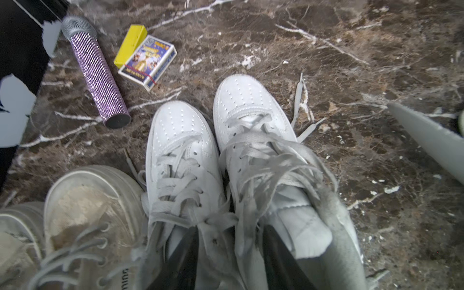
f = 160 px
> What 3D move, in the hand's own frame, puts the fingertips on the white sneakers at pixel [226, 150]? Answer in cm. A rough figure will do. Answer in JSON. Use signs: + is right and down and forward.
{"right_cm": 0, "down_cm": -1, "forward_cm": 7}
